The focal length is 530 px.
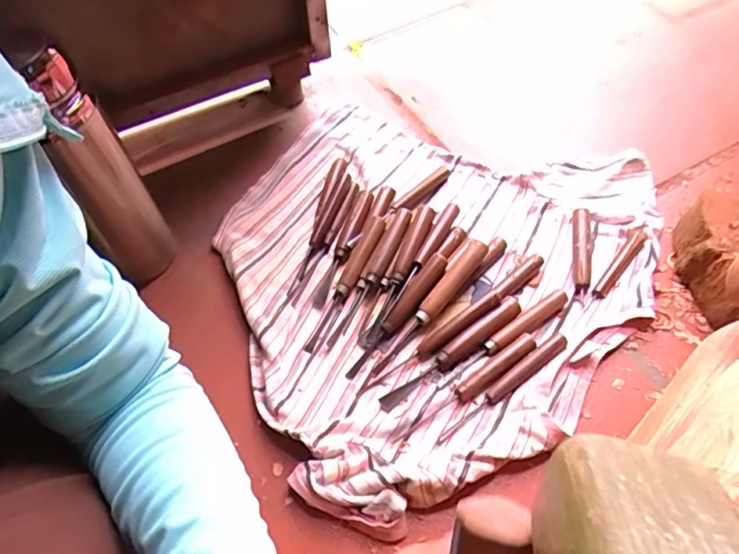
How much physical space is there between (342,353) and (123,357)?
1.091 ft

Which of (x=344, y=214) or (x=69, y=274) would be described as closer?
(x=69, y=274)

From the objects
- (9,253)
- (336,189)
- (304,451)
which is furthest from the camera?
(336,189)

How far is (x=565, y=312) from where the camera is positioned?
0.619 meters

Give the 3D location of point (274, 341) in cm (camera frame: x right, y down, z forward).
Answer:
(-10.4, 7.1, 58.1)

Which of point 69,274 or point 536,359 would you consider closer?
point 69,274

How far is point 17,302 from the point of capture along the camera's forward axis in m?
0.226

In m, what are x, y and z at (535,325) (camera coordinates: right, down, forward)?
(0.187, 0.055, 0.597)

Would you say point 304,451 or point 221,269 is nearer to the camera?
point 304,451

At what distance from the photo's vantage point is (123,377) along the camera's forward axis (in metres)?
0.282

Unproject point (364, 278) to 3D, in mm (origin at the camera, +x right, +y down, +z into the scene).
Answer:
(-6, 2, 626)

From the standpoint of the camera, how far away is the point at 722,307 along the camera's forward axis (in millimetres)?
600

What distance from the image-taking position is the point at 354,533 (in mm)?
489

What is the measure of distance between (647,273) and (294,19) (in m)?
0.569

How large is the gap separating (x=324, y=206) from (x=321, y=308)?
0.158 meters

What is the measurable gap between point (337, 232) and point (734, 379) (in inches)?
17.95

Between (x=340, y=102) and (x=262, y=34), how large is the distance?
0.182 meters

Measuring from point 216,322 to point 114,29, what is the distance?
1.251 feet

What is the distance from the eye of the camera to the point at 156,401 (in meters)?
0.287

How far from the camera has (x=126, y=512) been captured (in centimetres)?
25.6

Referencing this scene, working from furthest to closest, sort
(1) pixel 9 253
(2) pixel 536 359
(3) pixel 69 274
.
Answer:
(2) pixel 536 359 → (3) pixel 69 274 → (1) pixel 9 253

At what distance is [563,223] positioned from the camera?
0.725 meters

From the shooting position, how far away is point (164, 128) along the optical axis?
0.861 metres
